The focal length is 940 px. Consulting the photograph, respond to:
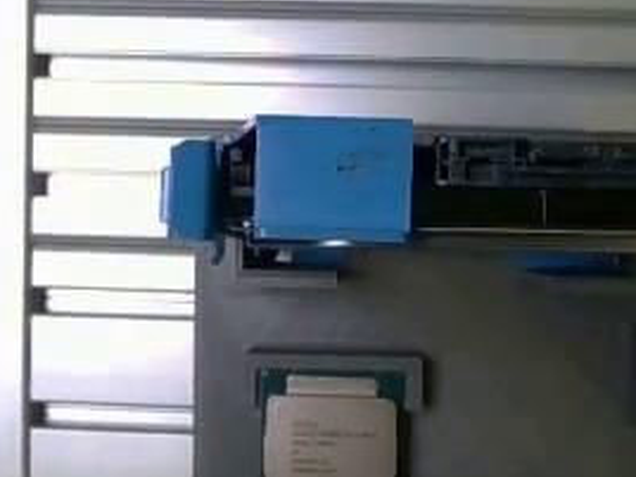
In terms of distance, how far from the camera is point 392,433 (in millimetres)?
290

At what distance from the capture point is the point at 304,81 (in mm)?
311

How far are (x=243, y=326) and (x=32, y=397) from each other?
0.077 metres

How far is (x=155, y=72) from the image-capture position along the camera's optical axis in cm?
31.1

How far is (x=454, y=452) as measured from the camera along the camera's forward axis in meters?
0.304

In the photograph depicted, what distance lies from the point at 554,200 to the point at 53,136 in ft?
0.667

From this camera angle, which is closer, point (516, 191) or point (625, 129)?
point (516, 191)

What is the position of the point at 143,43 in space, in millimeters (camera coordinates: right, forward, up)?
(-58, 311, 64)

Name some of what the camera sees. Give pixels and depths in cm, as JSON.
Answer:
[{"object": "small square silver-topped cpu", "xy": [331, 452], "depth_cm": 29.0}]

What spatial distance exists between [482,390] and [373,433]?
40 millimetres

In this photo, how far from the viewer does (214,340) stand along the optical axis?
0.305 metres

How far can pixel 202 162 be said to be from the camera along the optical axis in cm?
14.7

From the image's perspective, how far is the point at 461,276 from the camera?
303 millimetres

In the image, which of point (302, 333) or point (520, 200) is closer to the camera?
point (520, 200)

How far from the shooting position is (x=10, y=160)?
1.022ft

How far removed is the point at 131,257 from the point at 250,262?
0.057 meters

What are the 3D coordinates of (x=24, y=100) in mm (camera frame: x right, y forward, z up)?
(-98, 310, 46)
